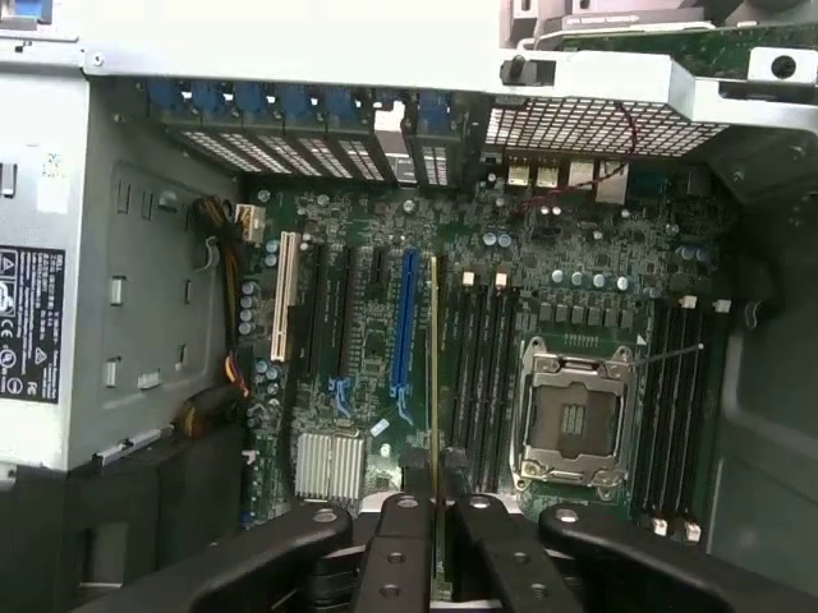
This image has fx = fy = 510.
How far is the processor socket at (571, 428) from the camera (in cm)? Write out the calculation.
Actual size ≈ 8.3 cm
Endpoints: (566, 483), (579, 357)
Size in pixels = √((579 − 566)² + (483 − 357)²) = 127 px
Depth = focal length × actual size ÷ size in pixels = 510 × 8.3 ÷ 127 = 33.3 cm
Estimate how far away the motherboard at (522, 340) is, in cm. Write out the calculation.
Actual size ≈ 31.5 cm
Endpoints: (240, 343), (716, 338)
Size in pixels = √((716 − 240)² + (343 − 338)²) = 476 px
Depth = focal length × actual size ÷ size in pixels = 510 × 31.5 ÷ 476 = 33.8 cm
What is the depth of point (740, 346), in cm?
31.3
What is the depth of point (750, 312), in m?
0.300
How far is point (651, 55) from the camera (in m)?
0.178
